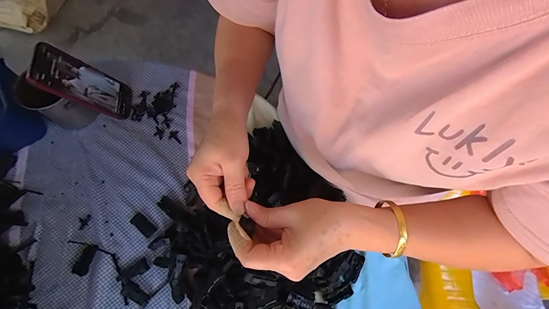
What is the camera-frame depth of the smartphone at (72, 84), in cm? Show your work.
Opposite edges: (31, 62), (132, 105)
Actual size parallel to the image plane ≈ 19.2 cm
Size in pixels = √((132 − 31)² + (105 − 62)²) = 110 px
Focal length ≈ 270 px
Distance = focal length × actual size / size in pixels = 270 × 19.2 / 110 = 47.1 cm
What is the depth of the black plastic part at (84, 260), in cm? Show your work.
Opposite edges: (91, 244), (77, 275)
Actual size parallel to the image plane ≈ 5.6 cm
Size in pixels = √((91 − 77)² + (275 − 244)²) = 34 px
Distance = focal length × actual size / size in pixels = 270 × 5.6 / 34 = 44.5 cm
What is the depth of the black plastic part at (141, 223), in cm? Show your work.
Opposite edges: (133, 215), (153, 234)
Actual size parallel to the image plane ≈ 4.7 cm
Size in pixels = √((153 − 133)² + (234 − 215)²) = 28 px
Distance = focal length × actual size / size in pixels = 270 × 4.7 / 28 = 45.3 cm
